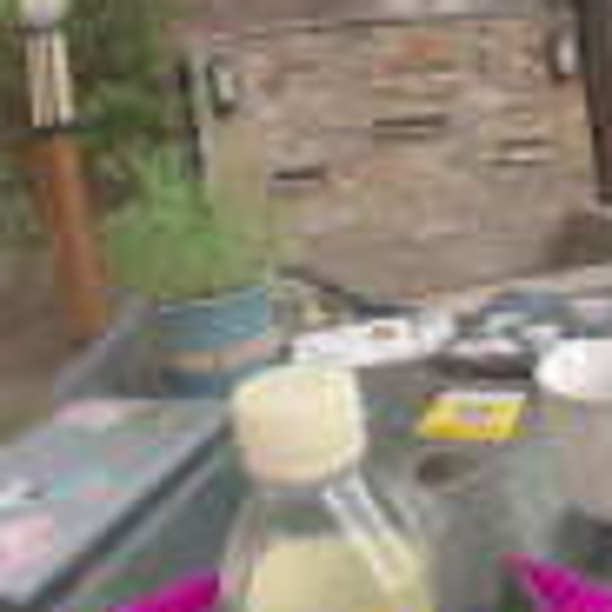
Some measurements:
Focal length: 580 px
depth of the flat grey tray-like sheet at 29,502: 41.2 centimeters.
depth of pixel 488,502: 35.2 centimeters.
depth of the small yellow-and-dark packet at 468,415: 46.9 centimeters.
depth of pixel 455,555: 30.7 centimeters.
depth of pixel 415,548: 15.0 centimeters.
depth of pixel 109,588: 32.9 centimeters.
